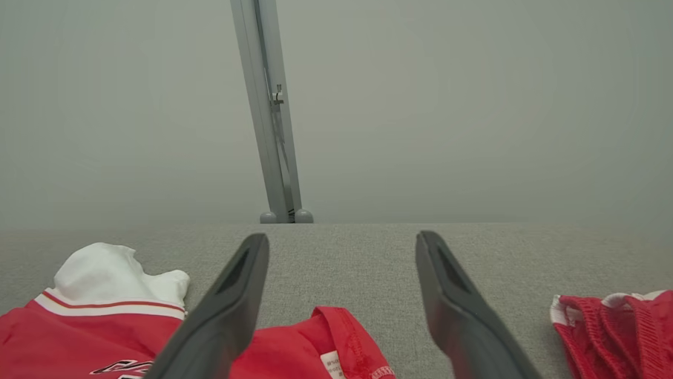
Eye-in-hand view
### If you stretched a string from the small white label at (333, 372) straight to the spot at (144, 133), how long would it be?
70.2 centimetres

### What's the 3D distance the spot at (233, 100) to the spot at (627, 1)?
66.5 centimetres

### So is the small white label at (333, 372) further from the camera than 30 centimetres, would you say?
no

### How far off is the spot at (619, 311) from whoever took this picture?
24.6 centimetres

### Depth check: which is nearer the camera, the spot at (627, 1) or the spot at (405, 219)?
the spot at (627, 1)

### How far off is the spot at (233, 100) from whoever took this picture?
70.8 centimetres

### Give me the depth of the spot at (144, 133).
76.1 centimetres

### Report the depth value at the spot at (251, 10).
64.4 centimetres

